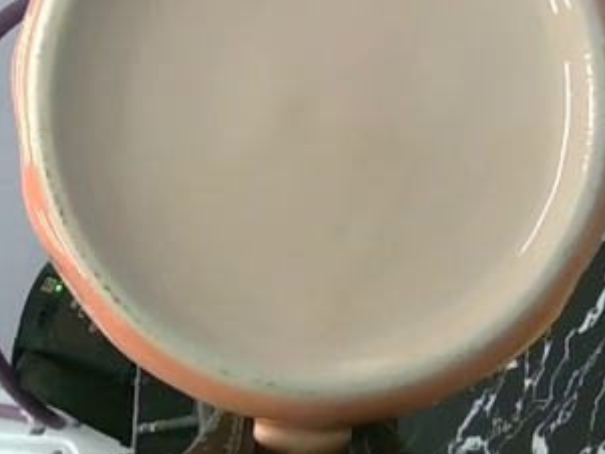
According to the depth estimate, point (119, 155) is 3.8 in from the camera.
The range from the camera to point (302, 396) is 3.8 in.
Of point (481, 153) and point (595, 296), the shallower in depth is point (481, 153).
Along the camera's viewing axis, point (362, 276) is 3.8 in out.
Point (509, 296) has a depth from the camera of 3.8 in.
